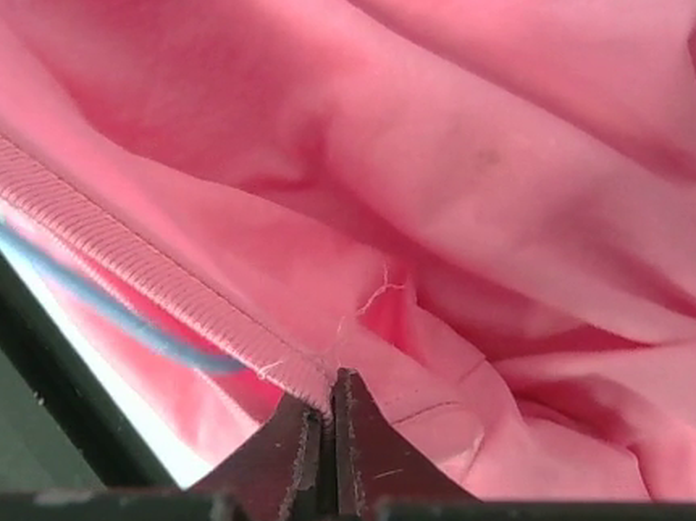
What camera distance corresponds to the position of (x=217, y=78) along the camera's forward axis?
0.727 feet

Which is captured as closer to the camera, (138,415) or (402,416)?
(402,416)

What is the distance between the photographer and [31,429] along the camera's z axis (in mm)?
332

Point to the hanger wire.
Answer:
(54, 263)

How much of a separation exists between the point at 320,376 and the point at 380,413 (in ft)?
0.075

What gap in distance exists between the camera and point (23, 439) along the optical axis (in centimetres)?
33.6

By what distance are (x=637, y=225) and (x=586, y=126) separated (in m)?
0.030

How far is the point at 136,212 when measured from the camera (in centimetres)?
13.5

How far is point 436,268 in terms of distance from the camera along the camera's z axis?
0.207m

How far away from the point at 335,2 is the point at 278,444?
0.141m

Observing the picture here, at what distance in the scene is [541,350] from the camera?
201 mm

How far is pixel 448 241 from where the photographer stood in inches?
7.66

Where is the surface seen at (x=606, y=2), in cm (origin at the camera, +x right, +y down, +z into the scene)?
(6.3, -6.3, 16.0)

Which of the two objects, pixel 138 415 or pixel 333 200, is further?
pixel 138 415

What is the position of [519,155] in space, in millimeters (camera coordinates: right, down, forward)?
(47, -29, 177)

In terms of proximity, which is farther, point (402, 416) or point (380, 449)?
point (402, 416)

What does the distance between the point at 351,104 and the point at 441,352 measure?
82mm

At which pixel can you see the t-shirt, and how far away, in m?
(491,126), 0.178 m

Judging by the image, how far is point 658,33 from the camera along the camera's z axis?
0.155 m
